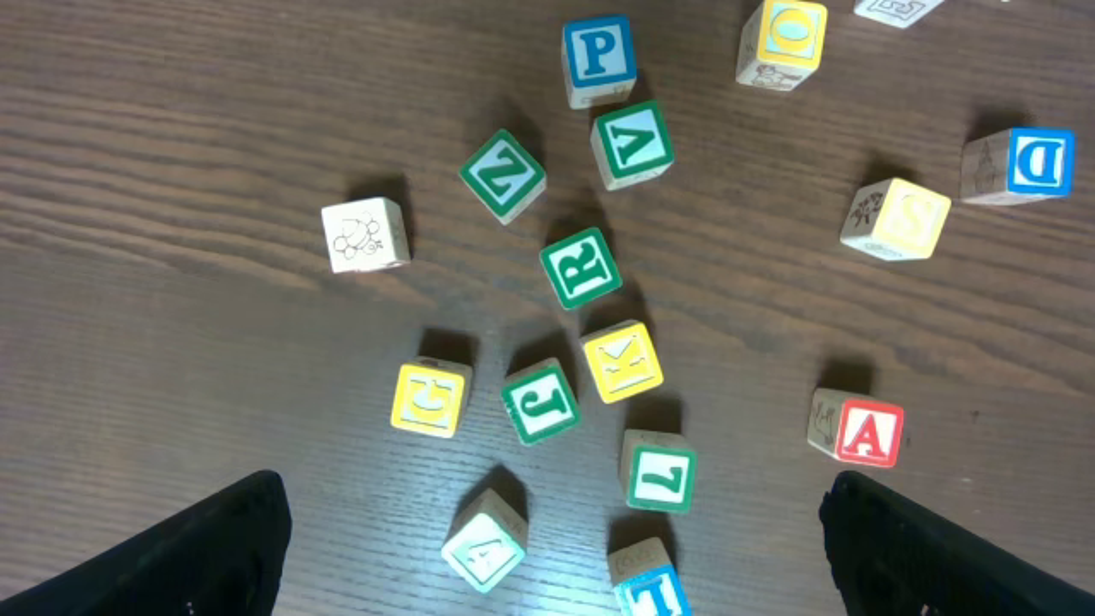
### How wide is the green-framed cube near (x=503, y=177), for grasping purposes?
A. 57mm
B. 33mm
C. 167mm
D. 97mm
B

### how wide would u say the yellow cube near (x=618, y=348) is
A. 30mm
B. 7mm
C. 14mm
A

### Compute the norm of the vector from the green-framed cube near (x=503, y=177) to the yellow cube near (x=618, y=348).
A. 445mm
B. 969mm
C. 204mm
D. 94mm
D

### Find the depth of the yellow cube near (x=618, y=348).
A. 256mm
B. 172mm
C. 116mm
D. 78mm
A

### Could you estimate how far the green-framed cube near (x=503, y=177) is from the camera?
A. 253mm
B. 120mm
A

